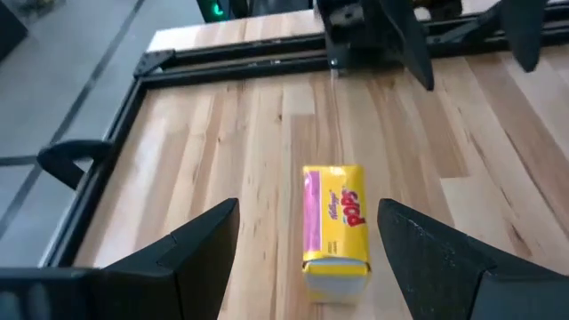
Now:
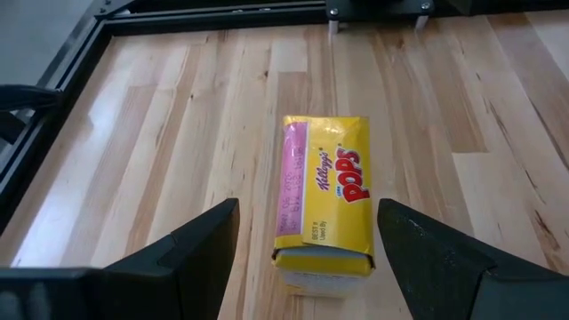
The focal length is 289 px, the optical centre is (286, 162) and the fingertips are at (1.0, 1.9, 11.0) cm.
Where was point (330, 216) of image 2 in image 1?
[339, 236]
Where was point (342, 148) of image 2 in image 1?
[345, 189]
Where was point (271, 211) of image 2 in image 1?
[291, 233]
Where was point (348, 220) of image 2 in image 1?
[351, 238]
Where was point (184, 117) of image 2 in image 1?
[214, 157]
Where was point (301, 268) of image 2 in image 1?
[322, 274]
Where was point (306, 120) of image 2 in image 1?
[318, 169]
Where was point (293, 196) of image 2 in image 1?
[314, 224]
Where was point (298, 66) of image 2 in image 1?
[307, 109]
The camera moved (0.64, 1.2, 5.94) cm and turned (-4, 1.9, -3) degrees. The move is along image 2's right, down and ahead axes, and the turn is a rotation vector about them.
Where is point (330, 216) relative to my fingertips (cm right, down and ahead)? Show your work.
Match in image 1: (339, 236)
Lens distortion: small
Without the rotation = (339, 236) rotated by (4, -1.9, 3) degrees = (325, 217)
Shift in x = 325 − 330 = -5 px, too small to triangulate
Estimated depth ≈ 10.9 cm
Right of the camera = (x − centre x) × depth / focal length = (330 − 286) × 10.9 / 289 = 1.7 cm
Down from the camera = (y − centre y) × depth / focal length = (216 − 162) × 10.9 / 289 = 2.0 cm
From the fingertips = (right, down, depth) − fingertips = (1.7, 2.0, 10.9) − (1.0, 1.9, 11.0) = (0.7, 0.1, -0.1) cm
Between the fingers? yes
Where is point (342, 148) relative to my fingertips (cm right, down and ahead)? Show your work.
Match in image 1: (345, 189)
Lens distortion: small
Without the rotation = (345, 189) rotated by (4, -1.9, 3) degrees = (334, 171)
Shift in y = 171 − 148 = 23 px
Pixels from centre = 171 − 162 = 9 px
Depth = (focal length × move down − pixels from centre × move ahead) / shift = (289 × 1.2 − 9 × 5.94) / 23 = (346.8 − 53.46) / 23 = 293.34 / 23 = 12.8 cm
Right of the camera = (x − centre x) × depth / focal length = (342 − 286) × 12.8 / 289 = 2.5 cm
Down from the camera = (y − centre y) × depth / focal length = (148 − 162) × 12.8 / 289 = -0.6 cm
From the fingertips = (right, down, depth) − fingertips = (2.5, -0.6, 12.8) − (1.0, 1.9, 11.0) = (1.5, -2.5, 1.8) cm
Between the fingers? no
